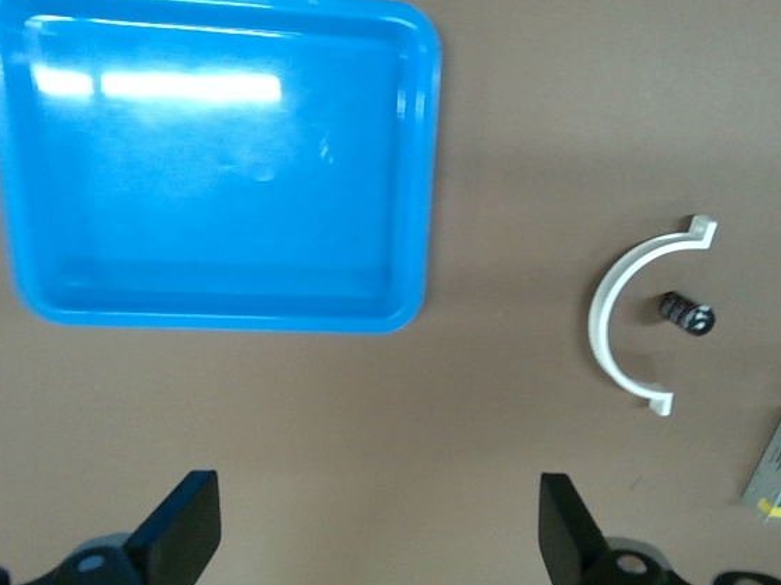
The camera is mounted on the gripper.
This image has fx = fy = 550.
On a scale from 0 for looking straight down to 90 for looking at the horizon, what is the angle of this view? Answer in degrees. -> 18
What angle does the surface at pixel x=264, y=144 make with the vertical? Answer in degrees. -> 90
